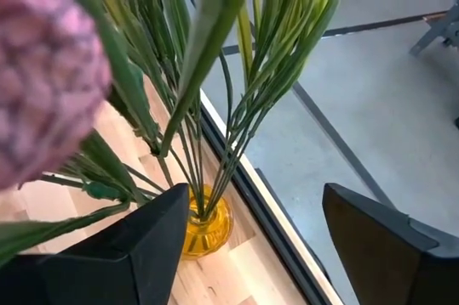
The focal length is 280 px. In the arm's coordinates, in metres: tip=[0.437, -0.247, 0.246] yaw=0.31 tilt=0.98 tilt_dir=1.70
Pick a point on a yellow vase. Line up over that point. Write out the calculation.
Yellow vase: pixel (205, 229)
Where the gripper would land: (191, 287)
Offset right in the picture ≈ 0.000 m
Offset up in the picture ≈ 0.040 m
Picture right, in the arm's axes = (cos(yaw), sin(yaw)) = (cos(0.31), sin(0.31)) = (0.952, 0.305)
Picture up, in the arm's axes = (-sin(yaw), cos(yaw)) = (-0.305, 0.952)
Move = offset right × picture right + offset up × picture up = 0.000 × (0.952, 0.305) + 0.040 × (-0.305, 0.952) = (-0.012, 0.038) m
Goal = tip + move = (0.437, -0.247) + (-0.012, 0.038) = (0.425, -0.209) m
Length of the move = √((-0.012)² + 0.038²) = 0.040 m
Already lined up (within 0.02 m)? 0.040 ≥ 0.02, so no
